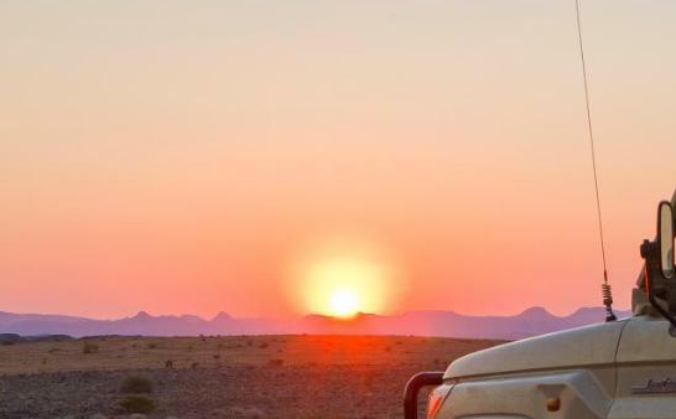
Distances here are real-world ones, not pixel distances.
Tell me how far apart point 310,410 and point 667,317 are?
30.8 m

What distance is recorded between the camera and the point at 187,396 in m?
44.0

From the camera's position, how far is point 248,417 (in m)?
36.0

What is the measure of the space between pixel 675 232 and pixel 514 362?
3.09ft

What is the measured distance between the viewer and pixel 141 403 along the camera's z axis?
3804 cm

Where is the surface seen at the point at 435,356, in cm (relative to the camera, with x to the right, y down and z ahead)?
(498, 752, 7711)

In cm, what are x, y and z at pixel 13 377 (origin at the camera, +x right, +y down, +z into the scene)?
(-1220, 632, 5712)

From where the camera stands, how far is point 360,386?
49.2 m

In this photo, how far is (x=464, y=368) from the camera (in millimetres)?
6662

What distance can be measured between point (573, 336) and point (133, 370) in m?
57.4

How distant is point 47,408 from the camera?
131 ft

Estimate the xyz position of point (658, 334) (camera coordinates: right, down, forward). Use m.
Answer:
(1.14, 0.44, 5.36)

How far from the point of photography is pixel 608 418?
18.1 feet

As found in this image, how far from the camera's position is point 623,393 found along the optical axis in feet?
18.0

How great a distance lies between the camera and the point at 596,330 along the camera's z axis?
5.78 metres
